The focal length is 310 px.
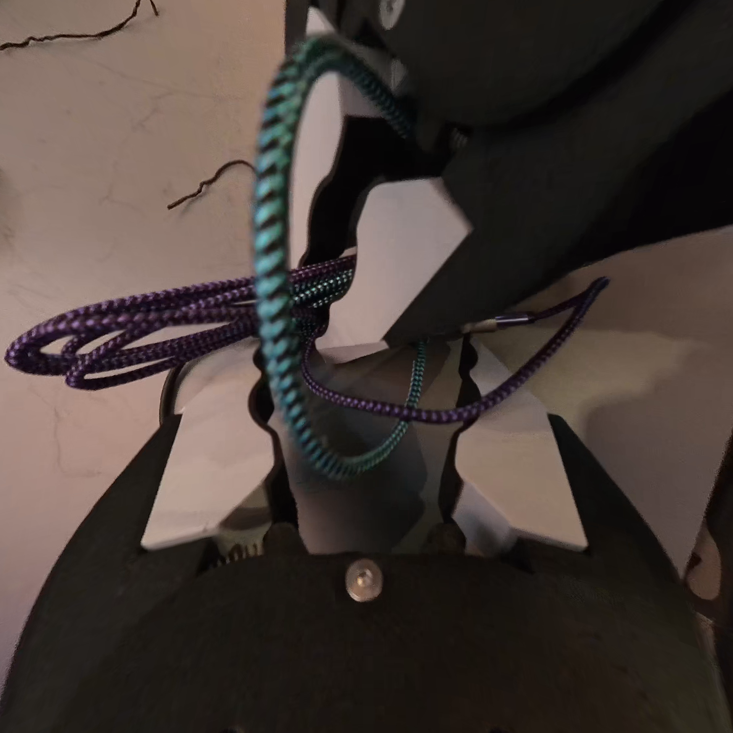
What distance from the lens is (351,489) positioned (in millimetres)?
144

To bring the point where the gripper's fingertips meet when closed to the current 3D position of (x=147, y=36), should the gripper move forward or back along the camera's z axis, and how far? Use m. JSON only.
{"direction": "forward", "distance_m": 0.024}

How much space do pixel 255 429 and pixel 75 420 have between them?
11.9 centimetres

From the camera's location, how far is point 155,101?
169 millimetres

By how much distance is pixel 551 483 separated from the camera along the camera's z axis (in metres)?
0.068

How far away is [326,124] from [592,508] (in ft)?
0.350

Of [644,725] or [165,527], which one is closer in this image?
[644,725]

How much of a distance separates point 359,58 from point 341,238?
0.163 ft

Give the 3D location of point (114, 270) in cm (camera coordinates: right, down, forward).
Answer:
(-12.5, -4.8, 15.3)

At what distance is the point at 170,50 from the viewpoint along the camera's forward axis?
175 mm

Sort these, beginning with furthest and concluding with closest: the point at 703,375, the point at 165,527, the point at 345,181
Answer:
1. the point at 703,375
2. the point at 345,181
3. the point at 165,527

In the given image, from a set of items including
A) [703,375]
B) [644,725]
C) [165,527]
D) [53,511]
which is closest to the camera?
[644,725]

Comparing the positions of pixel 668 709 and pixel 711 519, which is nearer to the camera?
pixel 668 709

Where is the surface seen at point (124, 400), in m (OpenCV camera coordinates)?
(-0.113, 0.016, 0.143)

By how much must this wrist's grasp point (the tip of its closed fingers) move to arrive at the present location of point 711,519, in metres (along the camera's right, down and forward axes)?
(0.219, 0.113, 0.044)

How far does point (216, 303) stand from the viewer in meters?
0.089

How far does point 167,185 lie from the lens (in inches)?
6.38

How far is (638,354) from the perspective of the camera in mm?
165

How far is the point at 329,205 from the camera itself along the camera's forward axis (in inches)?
3.76

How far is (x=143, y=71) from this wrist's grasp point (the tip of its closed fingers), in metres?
0.195

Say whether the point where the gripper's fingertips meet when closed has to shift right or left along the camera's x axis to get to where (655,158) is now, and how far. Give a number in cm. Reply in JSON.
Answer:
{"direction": "right", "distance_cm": 3.2}

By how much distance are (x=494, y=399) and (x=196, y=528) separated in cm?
7.8

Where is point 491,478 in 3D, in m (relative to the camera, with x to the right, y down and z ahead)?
(0.028, 0.025, 0.069)

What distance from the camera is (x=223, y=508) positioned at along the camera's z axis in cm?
6.3

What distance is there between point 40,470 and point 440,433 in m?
0.182

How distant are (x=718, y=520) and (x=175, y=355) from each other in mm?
316
